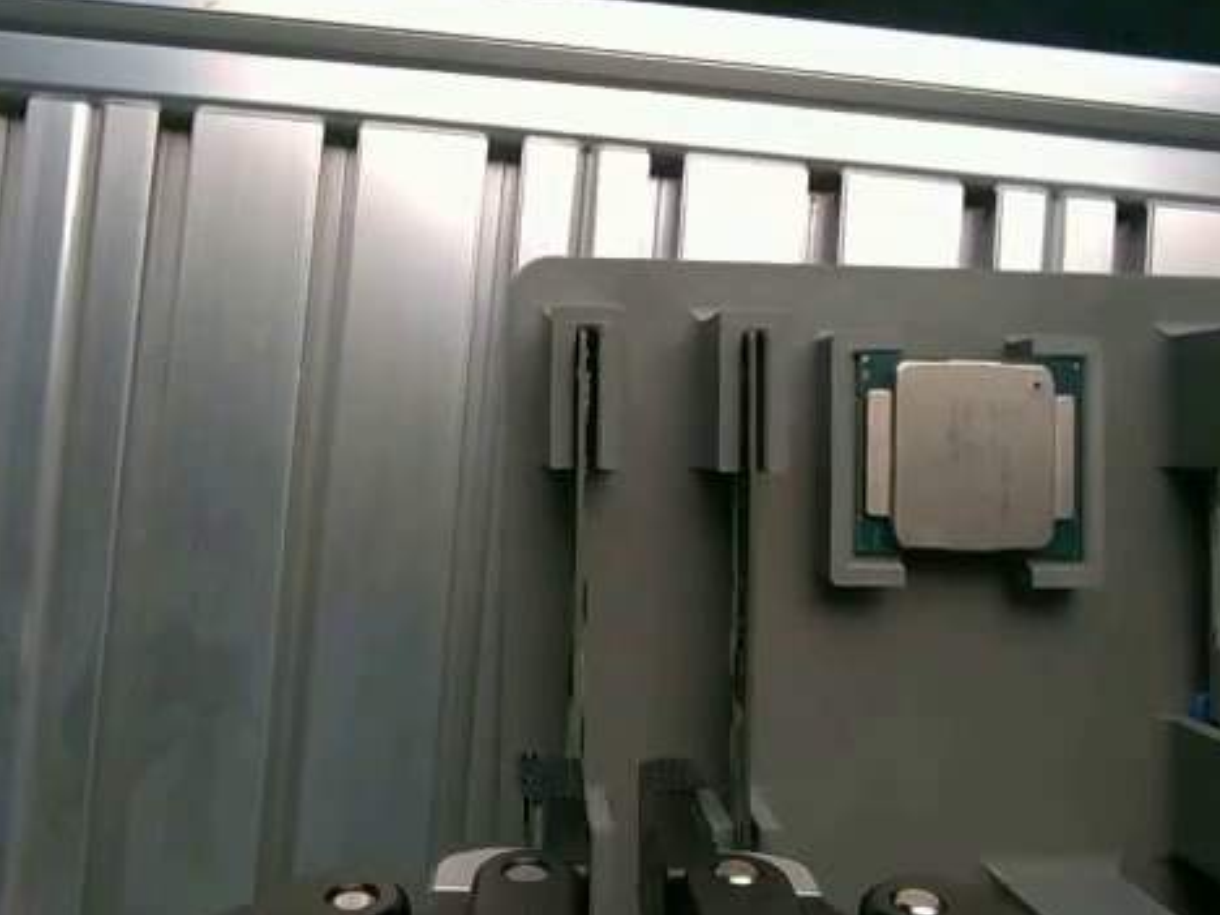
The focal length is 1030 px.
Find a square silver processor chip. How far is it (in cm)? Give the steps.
Location: (971, 421)
Edges: (973, 363), (973, 551)
Apparent span = 551 - 363 = 188 px
Actual span ≈ 4.2 cm
Distance from the camera = focal length × actual span / apparent span = 1030 × 4.2 / 188 = 23.0 cm
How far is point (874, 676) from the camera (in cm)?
24.2
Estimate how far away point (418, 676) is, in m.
0.242
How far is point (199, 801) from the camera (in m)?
0.238
